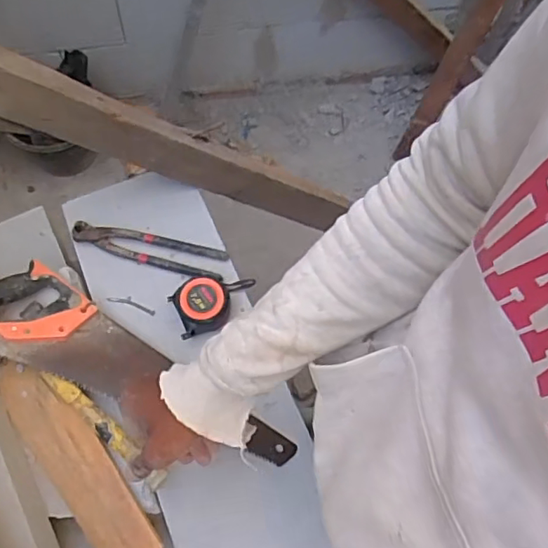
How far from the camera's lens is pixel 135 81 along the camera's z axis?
179.5cm

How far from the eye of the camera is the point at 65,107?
64.1cm

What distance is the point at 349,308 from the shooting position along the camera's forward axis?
0.466 meters

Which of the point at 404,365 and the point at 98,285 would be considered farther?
the point at 98,285

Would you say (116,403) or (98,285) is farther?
(98,285)

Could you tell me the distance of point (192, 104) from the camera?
191.7 cm

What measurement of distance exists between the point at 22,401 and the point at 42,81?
1.253 feet

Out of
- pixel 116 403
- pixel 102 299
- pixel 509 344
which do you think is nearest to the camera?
pixel 509 344

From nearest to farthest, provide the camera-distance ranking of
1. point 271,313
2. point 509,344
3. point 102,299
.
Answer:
point 509,344, point 271,313, point 102,299

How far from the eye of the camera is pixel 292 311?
18.38 inches

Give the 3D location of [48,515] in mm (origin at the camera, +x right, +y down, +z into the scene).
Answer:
(-267, 286, 628)

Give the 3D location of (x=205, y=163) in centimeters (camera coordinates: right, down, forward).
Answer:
(-9.8, -15.4, 79.8)

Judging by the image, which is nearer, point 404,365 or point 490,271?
point 490,271

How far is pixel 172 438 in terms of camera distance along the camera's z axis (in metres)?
0.489

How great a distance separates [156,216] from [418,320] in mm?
508

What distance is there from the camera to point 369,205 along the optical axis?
46.1 cm

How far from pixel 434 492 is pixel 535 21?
304 millimetres

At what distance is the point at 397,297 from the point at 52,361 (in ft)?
1.398

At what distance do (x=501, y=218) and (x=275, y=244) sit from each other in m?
1.341

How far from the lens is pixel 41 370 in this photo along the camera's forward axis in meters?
0.655

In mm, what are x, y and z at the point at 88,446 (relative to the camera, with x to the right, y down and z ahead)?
(-219, 203, 633)

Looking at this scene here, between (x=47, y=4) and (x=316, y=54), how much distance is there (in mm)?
851

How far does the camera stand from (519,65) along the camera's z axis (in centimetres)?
36.1
